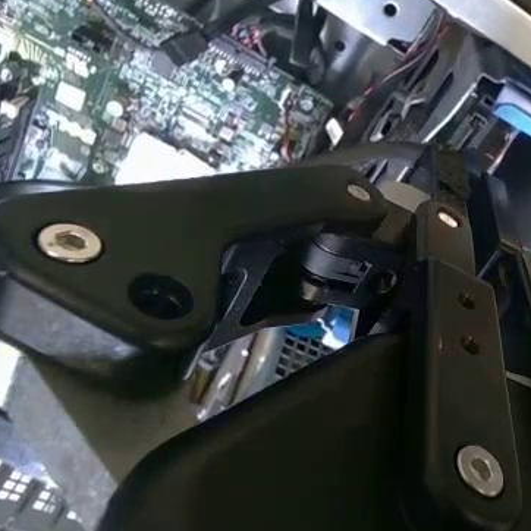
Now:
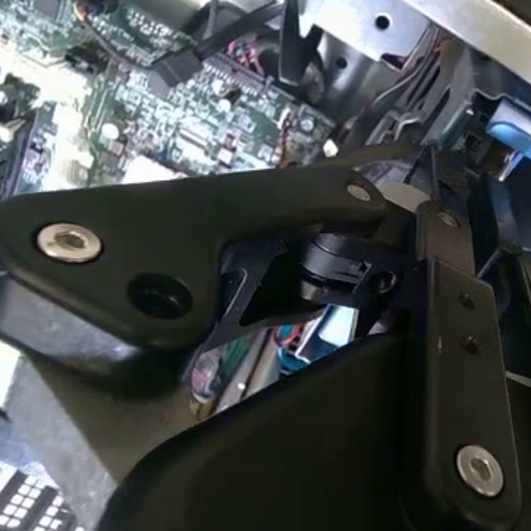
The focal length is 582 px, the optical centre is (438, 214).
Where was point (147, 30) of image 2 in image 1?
[152, 10]
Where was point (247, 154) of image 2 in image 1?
[247, 132]
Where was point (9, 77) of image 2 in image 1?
[12, 54]
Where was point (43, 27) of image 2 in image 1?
[48, 5]
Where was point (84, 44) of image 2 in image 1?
[89, 23]
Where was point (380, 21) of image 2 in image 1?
[388, 8]
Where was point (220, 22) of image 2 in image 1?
[226, 5]
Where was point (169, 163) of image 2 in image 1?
[171, 140]
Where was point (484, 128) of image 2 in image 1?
[489, 109]
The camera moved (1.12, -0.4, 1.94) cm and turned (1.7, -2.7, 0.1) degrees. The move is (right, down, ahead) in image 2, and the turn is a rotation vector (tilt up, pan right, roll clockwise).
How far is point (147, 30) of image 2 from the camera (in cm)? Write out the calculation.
Same point in image 1: (152, 10)
Lens distortion: small
Without the rotation = (152, 10) rotated by (-1.7, 2.7, -0.1) degrees = (188, 34)
Parallax in x = 188 − 147 = 41 px
Pixels from centre = 188 − 438 = -250 px
Depth = (focal length × move right − pixels from centre × move ahead) ÷ parallax = (582 × 1.12 − (-250) × 1.94) ÷ 41 = (651.84 − (-485)) ÷ 41 = 1136.84 ÷ 41 = 27.7 cm
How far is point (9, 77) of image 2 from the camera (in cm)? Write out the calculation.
Same point in image 1: (12, 54)
Lens distortion: too large to triangulate
Depth ≈ 28.8 cm
